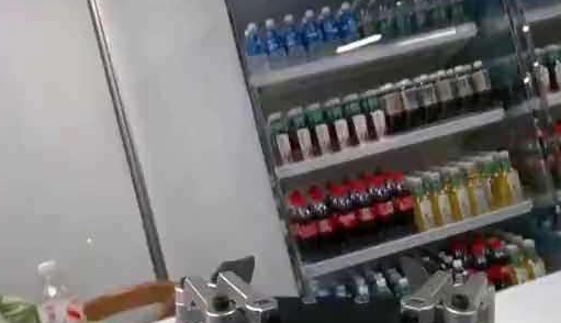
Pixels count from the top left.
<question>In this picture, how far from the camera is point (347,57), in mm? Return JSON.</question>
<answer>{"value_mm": 1314}</answer>
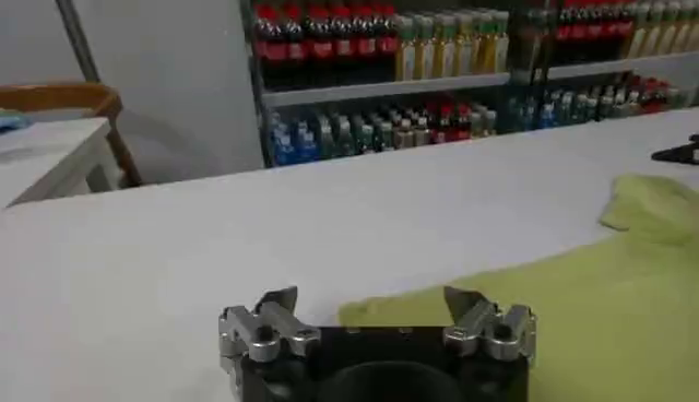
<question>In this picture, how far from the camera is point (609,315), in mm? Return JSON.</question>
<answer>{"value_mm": 251}</answer>
